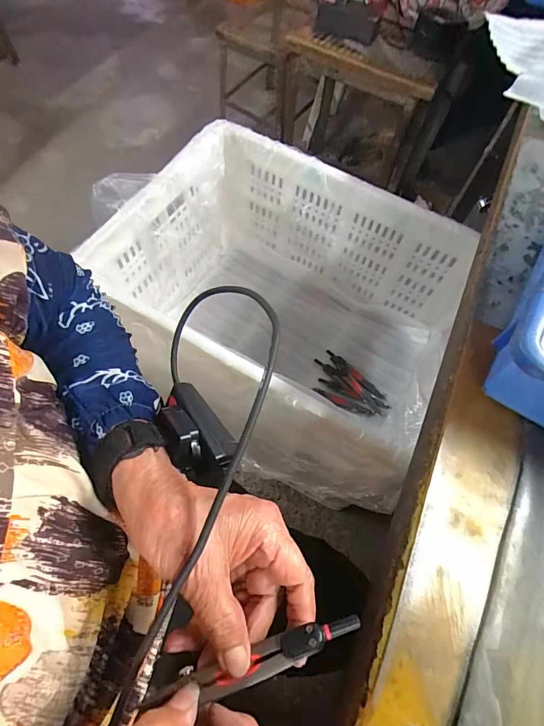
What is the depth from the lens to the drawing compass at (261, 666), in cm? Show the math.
Edges: (142, 709), (358, 617)
Physical size across the view ~ 12.5 cm
Size in pixels = sqrt((358 - 142)**2 + (709 - 617)**2) = 235 px
Focal length ~ 390 px
Depth = focal length * physical size / size in pixels = 390 * 12.5 / 235 = 20.7 cm
